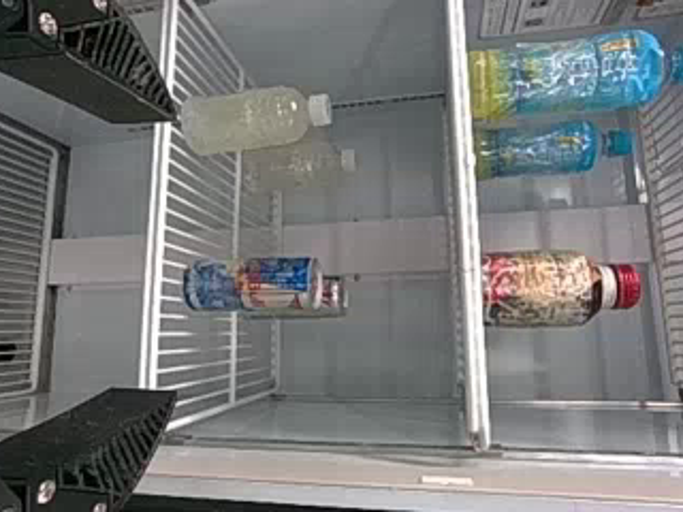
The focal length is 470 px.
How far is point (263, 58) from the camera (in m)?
0.619
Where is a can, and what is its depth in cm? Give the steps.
Pixel: (278, 282)
Opposite edges: (279, 259), (279, 308)
Size in the image = 308 - 259 = 49 px
Real size: about 4.8 cm
Depth = focal length * real size / size in the image = 470 * 4.8 / 49 = 46.0 cm
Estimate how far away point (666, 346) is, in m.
0.628
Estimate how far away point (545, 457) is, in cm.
35.5
